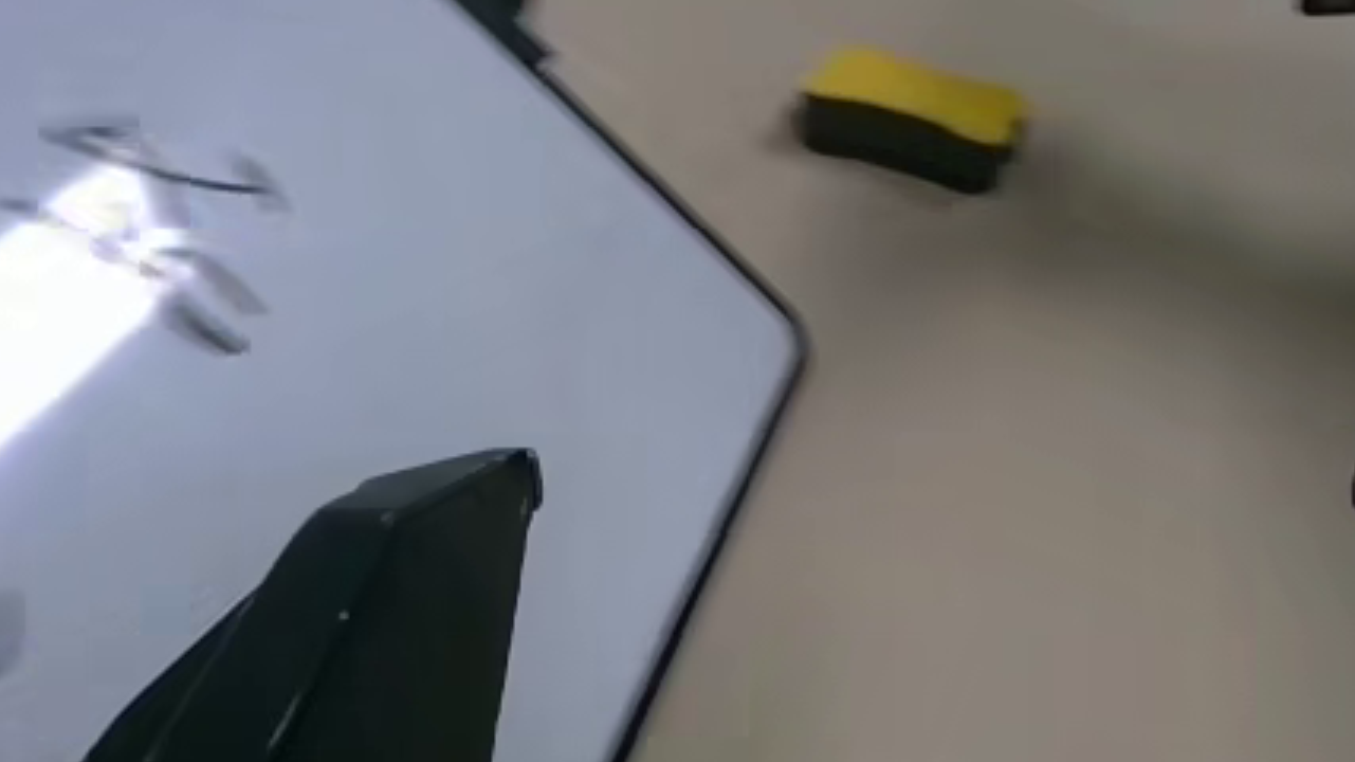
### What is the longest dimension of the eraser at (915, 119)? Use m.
0.068 meters

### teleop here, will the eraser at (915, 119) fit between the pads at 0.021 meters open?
no

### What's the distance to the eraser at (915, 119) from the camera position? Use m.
0.377 meters

